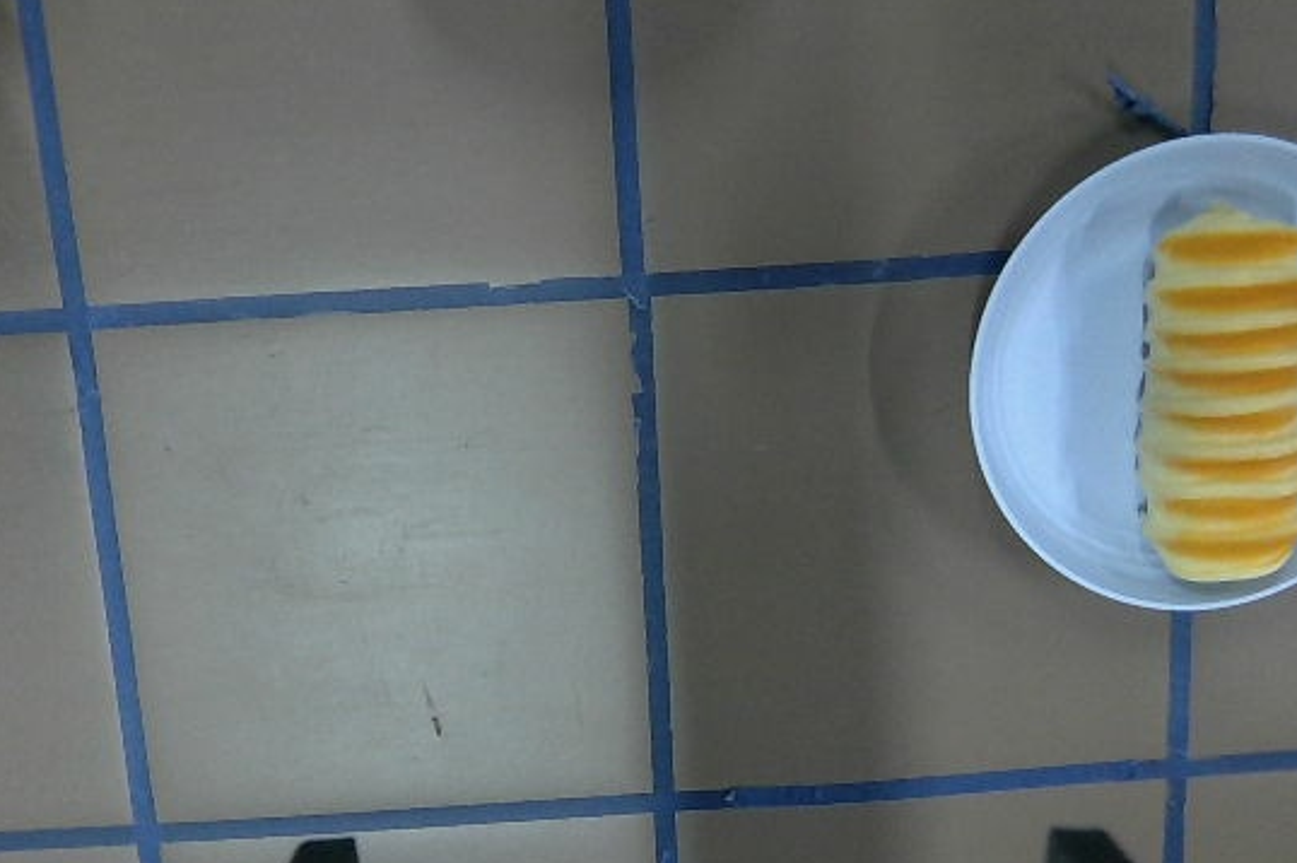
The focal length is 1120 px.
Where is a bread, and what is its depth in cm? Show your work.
Position in the image: (1225, 408)
Edge pixels: (1227, 206), (1227, 582)
Size in the image = 582 - 206 = 376 px
Real size ~ 15.5 cm
Depth = focal length * real size / size in the image = 1120 * 15.5 / 376 = 46.2 cm
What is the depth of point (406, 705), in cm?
51.1
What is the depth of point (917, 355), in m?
0.49
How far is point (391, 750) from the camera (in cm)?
51.5
